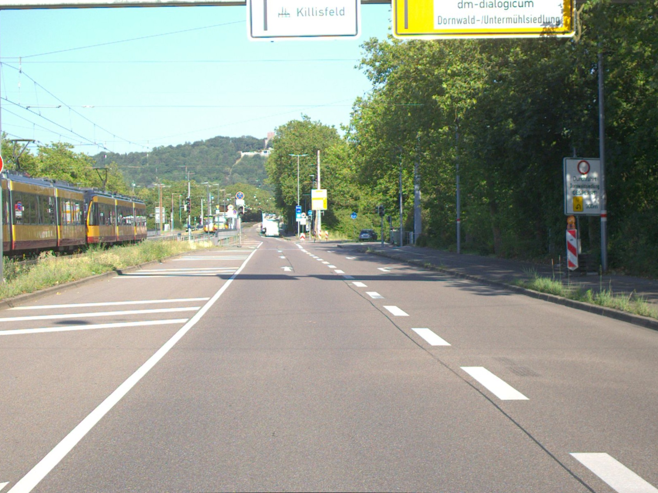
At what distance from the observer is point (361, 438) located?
10.1 meters

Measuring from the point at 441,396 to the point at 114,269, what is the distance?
92.4ft

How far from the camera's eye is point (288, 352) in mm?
16776

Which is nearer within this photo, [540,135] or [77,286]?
[77,286]

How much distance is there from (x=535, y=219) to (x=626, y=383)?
43.3 meters

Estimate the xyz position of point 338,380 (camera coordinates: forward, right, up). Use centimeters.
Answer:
(1391, 9, -131)

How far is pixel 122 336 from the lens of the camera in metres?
19.0

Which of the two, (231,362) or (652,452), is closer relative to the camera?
(652,452)

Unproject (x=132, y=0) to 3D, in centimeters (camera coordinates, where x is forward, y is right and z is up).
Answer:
(2862, -401, 498)

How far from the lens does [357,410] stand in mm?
11608

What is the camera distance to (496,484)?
27.0 feet

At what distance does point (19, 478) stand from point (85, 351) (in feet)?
27.7

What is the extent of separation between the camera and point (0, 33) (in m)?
28.7

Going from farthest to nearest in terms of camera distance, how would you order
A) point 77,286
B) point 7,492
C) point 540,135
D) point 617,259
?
point 540,135 > point 617,259 > point 77,286 > point 7,492

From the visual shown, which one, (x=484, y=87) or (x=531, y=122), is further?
(x=484, y=87)

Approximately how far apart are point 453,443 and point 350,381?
12.8 feet

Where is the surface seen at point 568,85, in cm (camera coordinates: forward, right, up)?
(4215, 715, 477)

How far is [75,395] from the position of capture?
40.7ft

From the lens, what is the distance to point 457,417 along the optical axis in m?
11.3

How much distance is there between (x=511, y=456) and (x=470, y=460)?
10.8 inches

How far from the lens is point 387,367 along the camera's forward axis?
1519cm

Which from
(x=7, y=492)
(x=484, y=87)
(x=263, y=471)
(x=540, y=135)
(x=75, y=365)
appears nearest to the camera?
(x=7, y=492)

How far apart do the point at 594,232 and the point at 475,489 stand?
1537 inches
